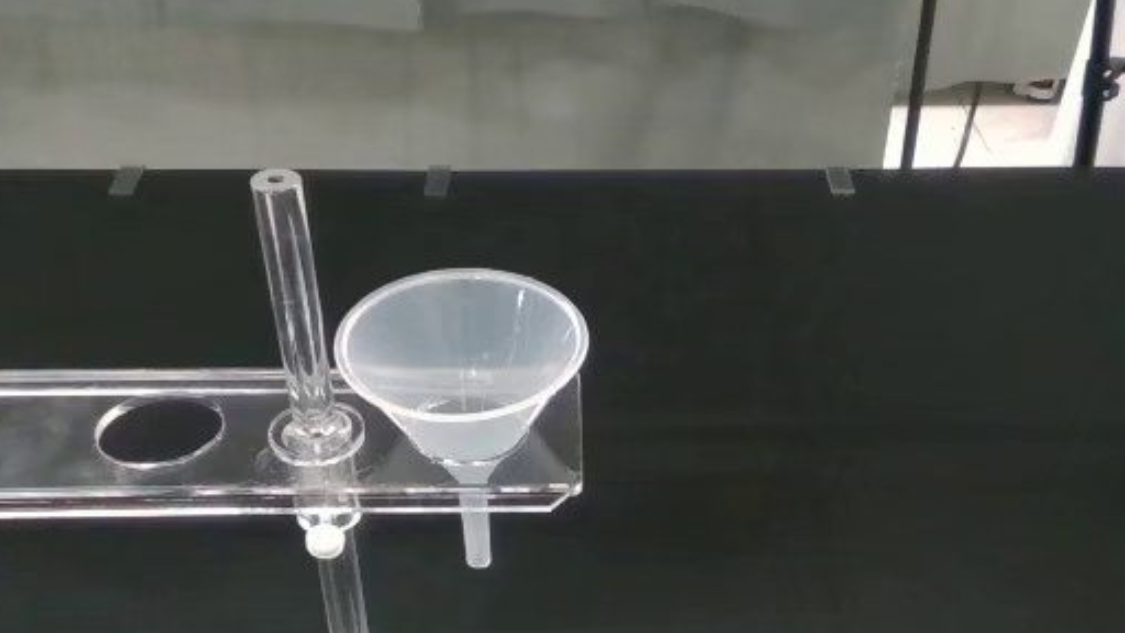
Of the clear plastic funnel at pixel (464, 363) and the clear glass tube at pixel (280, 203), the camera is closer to the clear glass tube.
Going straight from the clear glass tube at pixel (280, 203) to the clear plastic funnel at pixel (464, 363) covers 103 millimetres.
